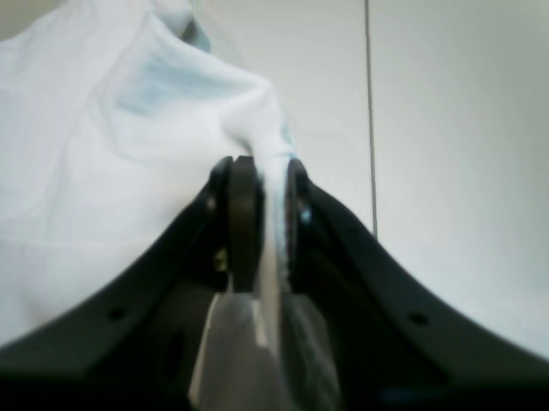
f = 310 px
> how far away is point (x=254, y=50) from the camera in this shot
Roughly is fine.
The photo places point (x=254, y=50) at a depth of 7 inches.
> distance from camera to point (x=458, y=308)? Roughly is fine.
The z-distance from the camera to point (x=458, y=308) is 5 inches.
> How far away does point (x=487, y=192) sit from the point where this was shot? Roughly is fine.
Measured from the camera, point (x=487, y=192) is 5 inches away.
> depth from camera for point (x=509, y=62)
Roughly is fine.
Point (x=509, y=62) is at a depth of 6 inches.
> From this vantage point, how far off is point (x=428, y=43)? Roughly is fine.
Along the camera's viewing axis, point (x=428, y=43) is 6 inches out.
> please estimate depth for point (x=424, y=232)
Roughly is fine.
Point (x=424, y=232) appears at a camera distance of 5 inches.
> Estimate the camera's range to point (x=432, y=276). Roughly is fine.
Along the camera's viewing axis, point (x=432, y=276) is 5 inches out.
